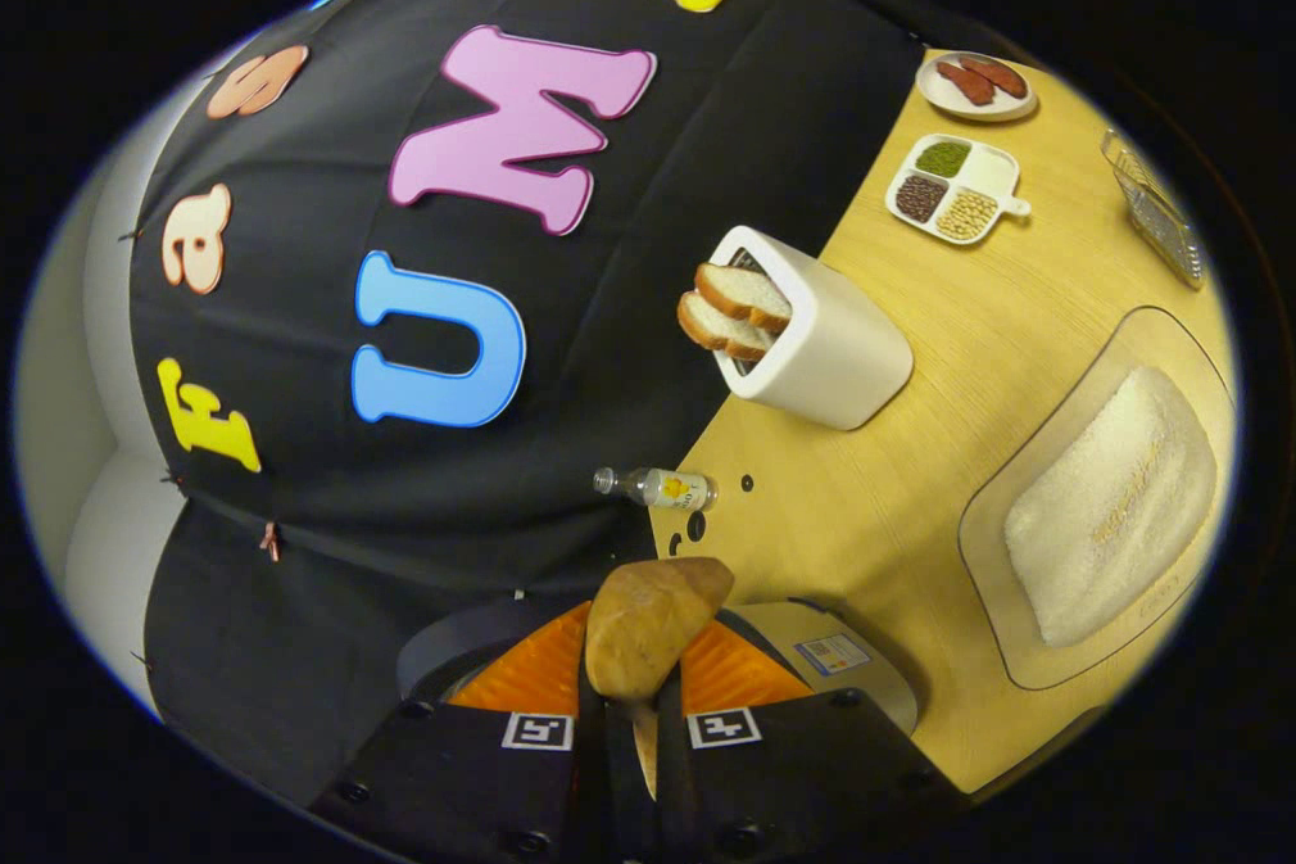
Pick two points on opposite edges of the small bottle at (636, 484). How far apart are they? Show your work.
Real size: about 20.0 cm
Opposite edges: (593, 479), (715, 495)
Size in pixels = sqrt((715 - 593)^2 + (495 - 479)^2) = 123 px
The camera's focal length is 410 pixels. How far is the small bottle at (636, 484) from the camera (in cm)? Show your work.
Distance from the camera = focal length * real size / size in pixels = 410 * 20.0 / 123 = 66.7 cm
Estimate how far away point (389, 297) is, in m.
0.524
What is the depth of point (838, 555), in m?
0.409
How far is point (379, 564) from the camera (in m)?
0.720
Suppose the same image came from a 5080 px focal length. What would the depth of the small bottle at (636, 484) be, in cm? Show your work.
Distance from the camera = focal length * real size / size in pixels = 5080 * 20.0 / 123 = 826.0 cm
